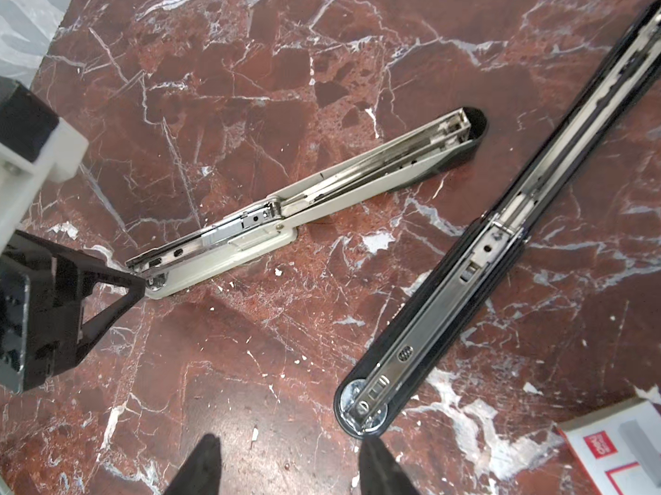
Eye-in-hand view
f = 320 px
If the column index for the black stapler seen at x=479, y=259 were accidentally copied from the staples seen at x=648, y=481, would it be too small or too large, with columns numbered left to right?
too large
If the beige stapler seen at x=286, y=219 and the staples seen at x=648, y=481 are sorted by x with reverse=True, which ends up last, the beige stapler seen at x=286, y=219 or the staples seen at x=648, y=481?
the beige stapler
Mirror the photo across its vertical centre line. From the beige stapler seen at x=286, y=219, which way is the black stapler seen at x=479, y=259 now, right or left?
left
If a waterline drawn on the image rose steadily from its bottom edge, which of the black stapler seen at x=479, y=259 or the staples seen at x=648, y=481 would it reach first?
the staples
